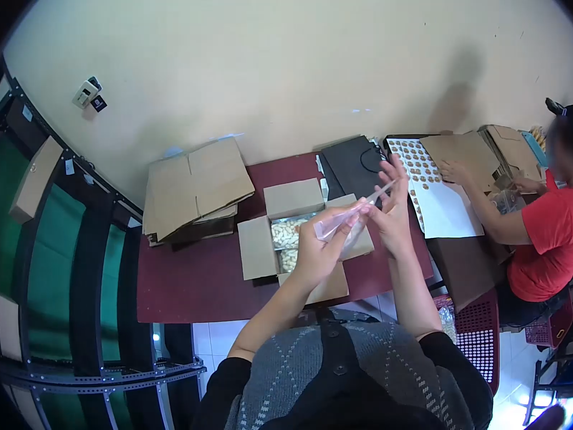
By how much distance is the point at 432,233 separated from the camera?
0.663 metres

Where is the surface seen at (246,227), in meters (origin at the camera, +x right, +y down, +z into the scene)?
(-0.129, 0.041, 0.709)

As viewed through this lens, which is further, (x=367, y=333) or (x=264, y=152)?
(x=264, y=152)

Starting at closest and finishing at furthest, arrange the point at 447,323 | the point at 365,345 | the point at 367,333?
the point at 365,345, the point at 367,333, the point at 447,323

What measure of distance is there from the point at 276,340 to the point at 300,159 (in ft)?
2.645

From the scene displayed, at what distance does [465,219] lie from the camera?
0.658m

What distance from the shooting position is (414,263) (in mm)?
313

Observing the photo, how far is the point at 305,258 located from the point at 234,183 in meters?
0.508

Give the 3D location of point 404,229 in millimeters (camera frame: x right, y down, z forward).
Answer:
(184, 22, 307)

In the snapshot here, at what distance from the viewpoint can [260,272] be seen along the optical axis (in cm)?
64.4

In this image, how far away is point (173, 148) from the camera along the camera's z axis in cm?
83.6

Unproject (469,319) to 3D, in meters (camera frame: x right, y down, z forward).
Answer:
(0.839, 0.483, 0.661)

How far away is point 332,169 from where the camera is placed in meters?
0.869

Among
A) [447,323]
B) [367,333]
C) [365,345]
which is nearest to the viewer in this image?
[365,345]

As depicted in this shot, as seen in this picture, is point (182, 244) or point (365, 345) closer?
point (365, 345)

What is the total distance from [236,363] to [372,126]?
0.967 meters

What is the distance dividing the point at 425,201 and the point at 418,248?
0.635ft

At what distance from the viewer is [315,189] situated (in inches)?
29.03

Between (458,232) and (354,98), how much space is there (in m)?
0.657

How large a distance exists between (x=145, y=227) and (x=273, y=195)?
52.3 cm

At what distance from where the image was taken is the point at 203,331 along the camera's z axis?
135.6 cm

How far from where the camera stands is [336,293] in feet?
1.855
